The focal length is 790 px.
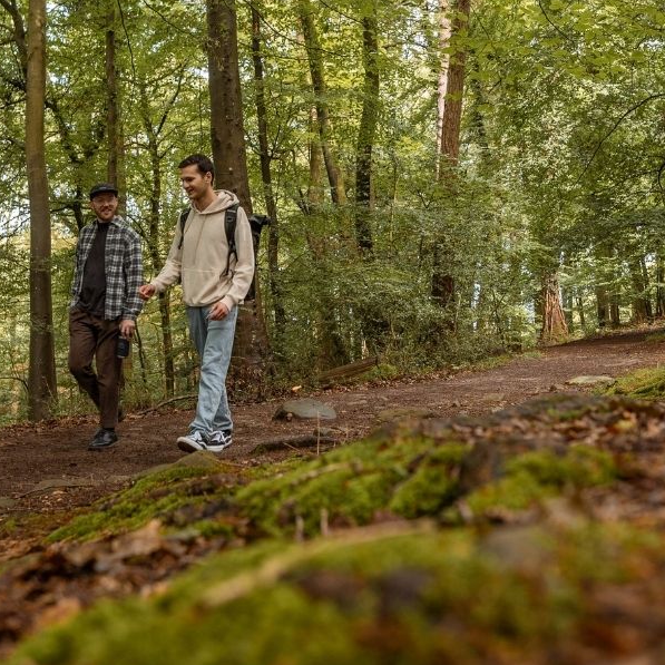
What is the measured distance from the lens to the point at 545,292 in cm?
2650

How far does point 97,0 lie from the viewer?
1008cm

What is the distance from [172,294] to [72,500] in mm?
16940

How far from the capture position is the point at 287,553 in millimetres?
1811

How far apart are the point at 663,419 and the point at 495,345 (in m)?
14.0

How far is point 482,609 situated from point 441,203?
50.0 feet

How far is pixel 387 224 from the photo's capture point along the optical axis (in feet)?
51.7

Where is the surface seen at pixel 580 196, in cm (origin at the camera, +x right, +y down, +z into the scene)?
(604, -336, 1965)

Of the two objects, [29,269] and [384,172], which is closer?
[29,269]

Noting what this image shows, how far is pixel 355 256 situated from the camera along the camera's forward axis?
584 inches

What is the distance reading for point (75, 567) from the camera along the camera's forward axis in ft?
7.73

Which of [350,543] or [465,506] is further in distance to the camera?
[465,506]

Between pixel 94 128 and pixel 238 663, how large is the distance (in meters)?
16.9

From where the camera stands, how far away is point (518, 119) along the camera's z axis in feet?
63.8

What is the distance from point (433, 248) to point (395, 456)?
1358 cm

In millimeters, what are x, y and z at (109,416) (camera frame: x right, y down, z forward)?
(-2310, 850, 8232)

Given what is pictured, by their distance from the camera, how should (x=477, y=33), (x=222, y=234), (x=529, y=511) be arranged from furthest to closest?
(x=477, y=33), (x=222, y=234), (x=529, y=511)

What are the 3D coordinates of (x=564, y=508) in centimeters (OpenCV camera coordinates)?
(52, 39, 193)

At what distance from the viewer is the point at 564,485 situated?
7.30 feet

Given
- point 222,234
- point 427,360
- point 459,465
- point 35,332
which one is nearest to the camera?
point 459,465

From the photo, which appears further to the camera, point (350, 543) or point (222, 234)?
point (222, 234)

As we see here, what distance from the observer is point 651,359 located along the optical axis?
14.1m

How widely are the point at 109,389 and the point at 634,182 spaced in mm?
15877
